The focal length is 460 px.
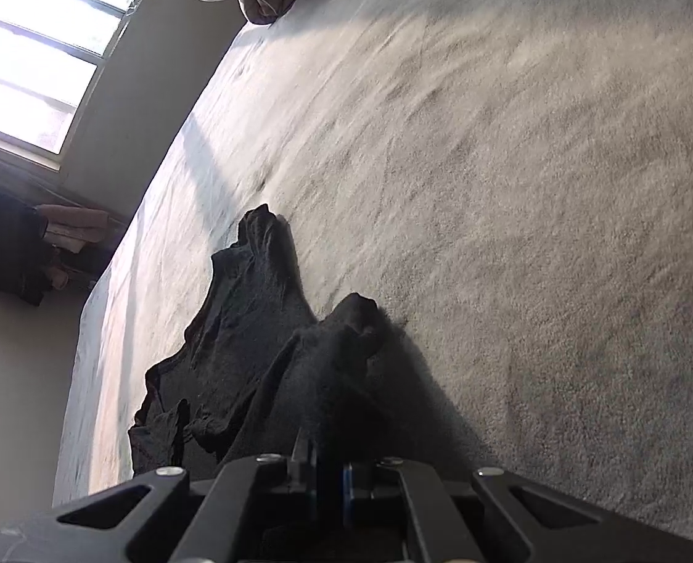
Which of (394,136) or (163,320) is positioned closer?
(394,136)

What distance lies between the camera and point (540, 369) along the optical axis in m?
0.143

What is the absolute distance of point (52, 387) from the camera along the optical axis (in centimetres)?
200.4

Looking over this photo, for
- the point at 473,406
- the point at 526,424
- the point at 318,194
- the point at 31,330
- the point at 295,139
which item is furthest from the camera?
the point at 31,330

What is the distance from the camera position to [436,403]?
0.173 m

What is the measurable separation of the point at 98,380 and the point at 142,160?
6.048 feet

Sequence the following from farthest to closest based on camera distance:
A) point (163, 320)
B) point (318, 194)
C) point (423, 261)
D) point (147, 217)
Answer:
point (147, 217), point (163, 320), point (318, 194), point (423, 261)

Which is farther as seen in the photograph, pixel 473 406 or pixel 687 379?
pixel 473 406

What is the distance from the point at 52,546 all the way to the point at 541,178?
0.195 meters

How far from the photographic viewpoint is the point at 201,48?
216.3 centimetres

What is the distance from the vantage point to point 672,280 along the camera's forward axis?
0.378 feet

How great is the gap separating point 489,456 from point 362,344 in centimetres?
7.2

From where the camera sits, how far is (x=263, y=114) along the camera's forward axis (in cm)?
57.1

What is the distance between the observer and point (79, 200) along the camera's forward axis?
2437 millimetres

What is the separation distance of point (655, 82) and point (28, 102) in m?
3.020

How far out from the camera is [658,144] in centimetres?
13.3

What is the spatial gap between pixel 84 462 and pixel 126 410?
362 millimetres

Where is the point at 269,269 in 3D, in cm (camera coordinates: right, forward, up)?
(-5.4, 32.4, 0.9)

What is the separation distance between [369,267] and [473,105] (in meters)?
0.108

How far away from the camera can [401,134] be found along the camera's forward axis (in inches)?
10.97

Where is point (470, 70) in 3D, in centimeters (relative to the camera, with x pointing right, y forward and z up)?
(7.4, 24.8, 12.7)

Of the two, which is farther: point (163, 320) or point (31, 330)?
point (31, 330)

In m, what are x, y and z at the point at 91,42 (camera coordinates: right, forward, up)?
(-1.425, 2.076, 1.415)
